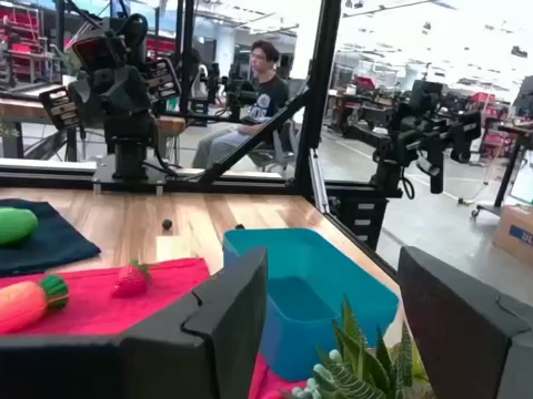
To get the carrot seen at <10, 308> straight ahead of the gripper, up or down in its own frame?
down

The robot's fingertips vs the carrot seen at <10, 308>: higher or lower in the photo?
higher

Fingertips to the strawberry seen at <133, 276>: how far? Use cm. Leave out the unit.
35.3

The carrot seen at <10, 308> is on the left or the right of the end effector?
left

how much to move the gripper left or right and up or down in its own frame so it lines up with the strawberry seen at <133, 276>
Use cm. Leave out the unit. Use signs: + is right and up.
-20.2, -15.5

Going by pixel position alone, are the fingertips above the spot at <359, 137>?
no

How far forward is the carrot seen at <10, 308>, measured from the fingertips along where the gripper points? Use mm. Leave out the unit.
161

